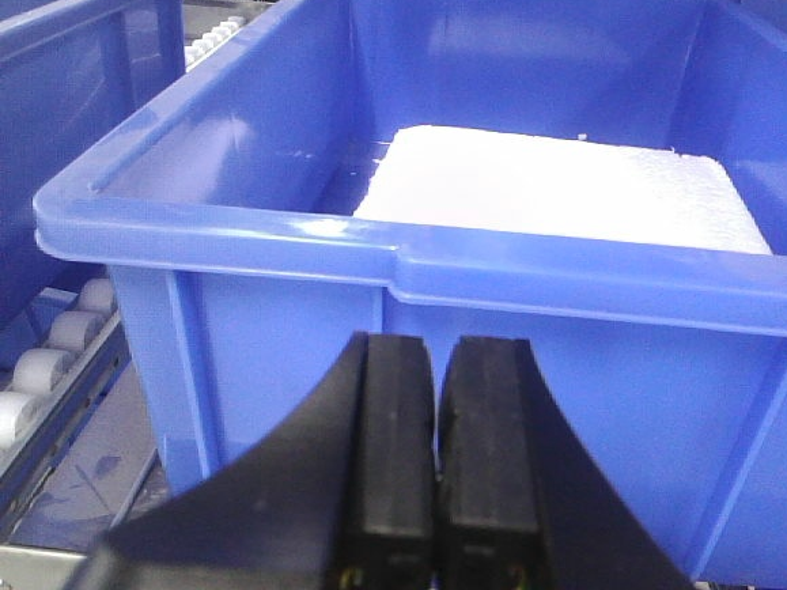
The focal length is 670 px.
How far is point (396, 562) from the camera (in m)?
0.075
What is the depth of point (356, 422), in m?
0.089
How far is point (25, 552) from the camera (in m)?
0.253
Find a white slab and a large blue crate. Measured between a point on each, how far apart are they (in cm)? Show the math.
White slab: pixel (557, 188), depth: about 43.6 cm
Large blue crate: pixel (449, 279), depth: about 18.4 cm
Offset in the image plane: about 9.2 cm
Depth offset = 43.6 - 18.4 = 25.2 cm
Total distance = sqrt(offset in the image plane^2 + depth offset^2) = sqrt(9.2^2 + 25.2^2) = 26.8 cm
